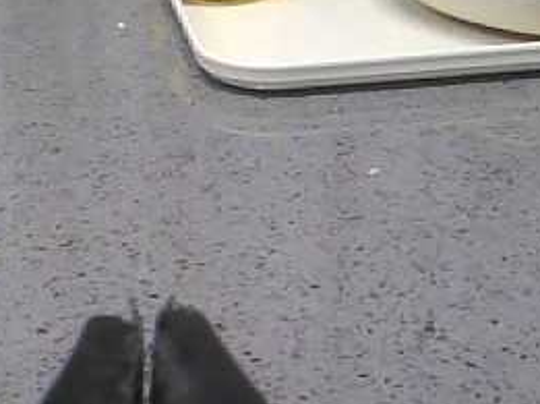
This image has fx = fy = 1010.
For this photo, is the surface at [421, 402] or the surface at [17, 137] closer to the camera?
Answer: The surface at [421, 402].
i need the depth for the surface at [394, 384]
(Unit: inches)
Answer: Approximately 9.8 inches.
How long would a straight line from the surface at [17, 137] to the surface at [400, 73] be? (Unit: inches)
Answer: Approximately 6.2 inches.
